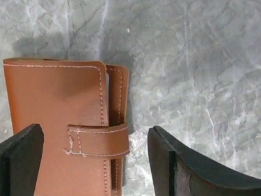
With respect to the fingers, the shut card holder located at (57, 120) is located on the left.
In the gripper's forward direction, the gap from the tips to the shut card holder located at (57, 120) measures 0.7 in.
